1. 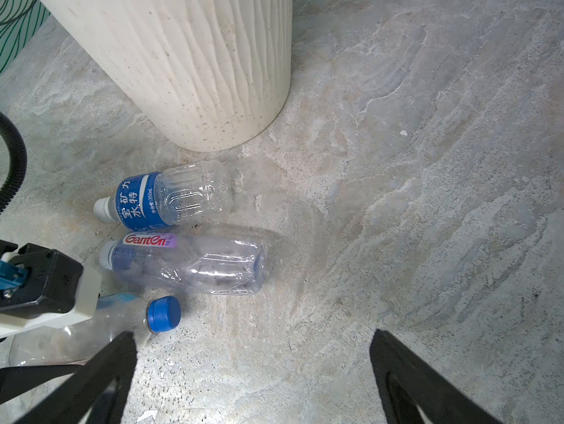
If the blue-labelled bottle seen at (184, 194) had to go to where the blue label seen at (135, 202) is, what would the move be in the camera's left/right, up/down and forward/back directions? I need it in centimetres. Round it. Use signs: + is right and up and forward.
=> (-5, -1, +0)
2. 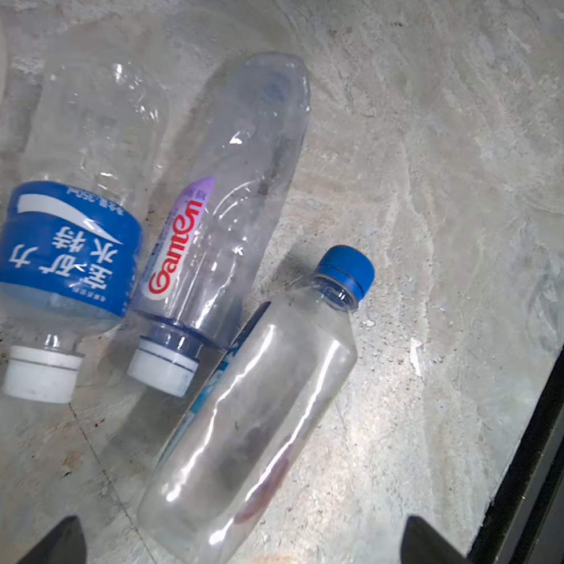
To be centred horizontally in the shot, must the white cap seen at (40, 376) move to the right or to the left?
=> right
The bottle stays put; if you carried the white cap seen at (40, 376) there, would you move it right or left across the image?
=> right
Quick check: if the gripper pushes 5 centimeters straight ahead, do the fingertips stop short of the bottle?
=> yes
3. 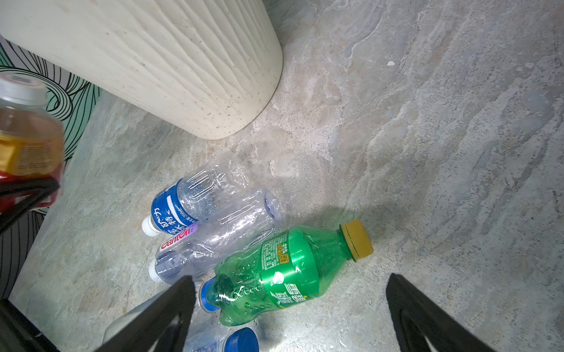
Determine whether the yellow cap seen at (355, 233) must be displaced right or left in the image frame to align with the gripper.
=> left
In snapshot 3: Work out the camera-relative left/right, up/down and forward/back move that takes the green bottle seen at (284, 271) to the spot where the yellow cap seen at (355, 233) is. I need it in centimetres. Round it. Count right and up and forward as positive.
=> (+6, +3, +0)
